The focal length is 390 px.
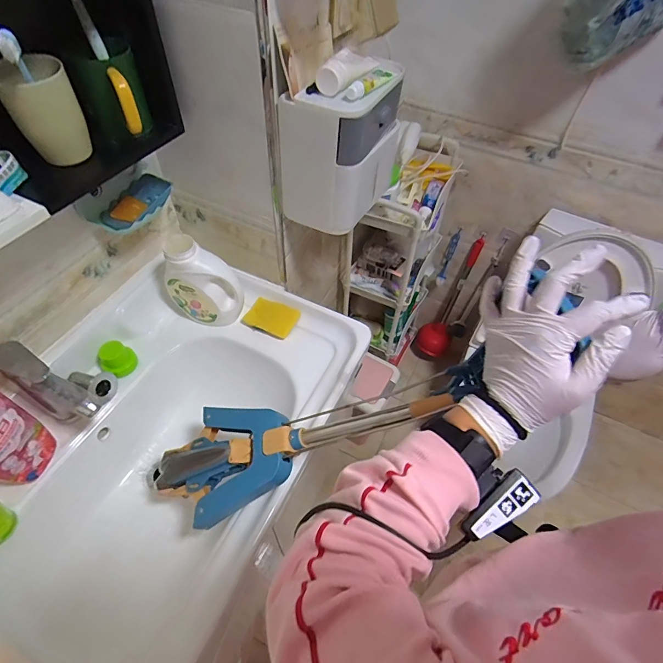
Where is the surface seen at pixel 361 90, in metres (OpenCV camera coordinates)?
(0.042, -0.336, 0.539)

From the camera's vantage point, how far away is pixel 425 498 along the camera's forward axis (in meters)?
0.29

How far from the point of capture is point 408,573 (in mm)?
273

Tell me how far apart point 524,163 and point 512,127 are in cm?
10.9

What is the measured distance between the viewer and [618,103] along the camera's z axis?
0.88m

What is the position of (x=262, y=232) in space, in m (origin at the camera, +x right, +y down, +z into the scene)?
(-0.133, -0.190, 0.746)

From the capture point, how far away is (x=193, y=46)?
0.53 m

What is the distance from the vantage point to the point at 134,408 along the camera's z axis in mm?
785

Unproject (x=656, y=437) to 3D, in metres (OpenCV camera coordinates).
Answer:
(1.302, 0.424, 1.553)

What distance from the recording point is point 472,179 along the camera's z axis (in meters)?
1.12

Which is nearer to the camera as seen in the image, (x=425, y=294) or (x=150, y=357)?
(x=150, y=357)

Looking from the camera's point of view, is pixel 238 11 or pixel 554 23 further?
pixel 554 23

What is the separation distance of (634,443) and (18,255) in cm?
200.1

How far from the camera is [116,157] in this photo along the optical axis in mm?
570

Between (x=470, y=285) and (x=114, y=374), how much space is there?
3.836 ft

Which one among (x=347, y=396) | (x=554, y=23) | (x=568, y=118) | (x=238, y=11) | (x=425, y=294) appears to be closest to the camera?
(x=238, y=11)

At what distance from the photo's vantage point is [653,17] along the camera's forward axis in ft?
2.27

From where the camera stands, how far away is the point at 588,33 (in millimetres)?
690

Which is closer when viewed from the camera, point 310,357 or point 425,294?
point 310,357

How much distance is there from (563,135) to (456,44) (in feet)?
1.14

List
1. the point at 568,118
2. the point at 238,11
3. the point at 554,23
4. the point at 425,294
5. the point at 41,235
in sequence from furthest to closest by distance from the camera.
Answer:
the point at 425,294
the point at 568,118
the point at 554,23
the point at 41,235
the point at 238,11

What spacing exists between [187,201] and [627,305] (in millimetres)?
742

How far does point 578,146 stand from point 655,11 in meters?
0.31
